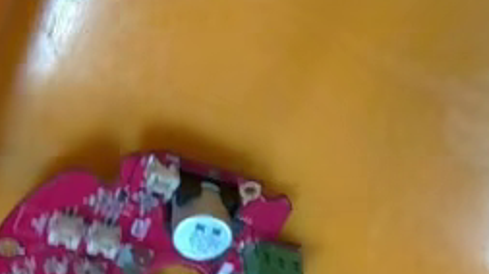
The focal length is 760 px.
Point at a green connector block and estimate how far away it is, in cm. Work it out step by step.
Position in the image: (267, 269)
Opposite edges: (244, 273), (302, 273)
Size in the image = 302 - 244 = 58 px
True size ≈ 1.7 cm
Depth = focal length · true size / size in the image = 760 · 1.7 / 58 = 22.3 cm
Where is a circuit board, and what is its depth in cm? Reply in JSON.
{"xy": [80, 265], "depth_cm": 21.7}
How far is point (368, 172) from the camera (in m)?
0.222
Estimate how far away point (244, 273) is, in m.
0.224
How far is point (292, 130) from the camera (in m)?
0.213
